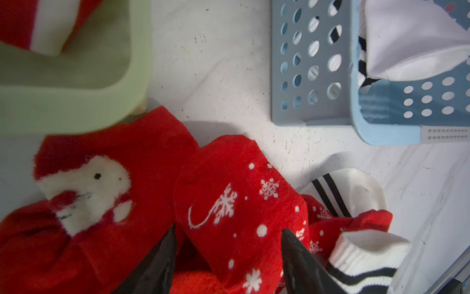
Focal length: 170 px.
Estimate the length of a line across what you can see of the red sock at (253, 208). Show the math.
Real size ≈ 7.7 cm
Endpoints: (197, 249), (288, 184)
Size in pixels = sqrt((288 - 197)^2 + (249 - 184)^2) = 112 px
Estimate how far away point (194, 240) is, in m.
0.089
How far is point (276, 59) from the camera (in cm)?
14.9
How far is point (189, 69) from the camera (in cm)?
13.5
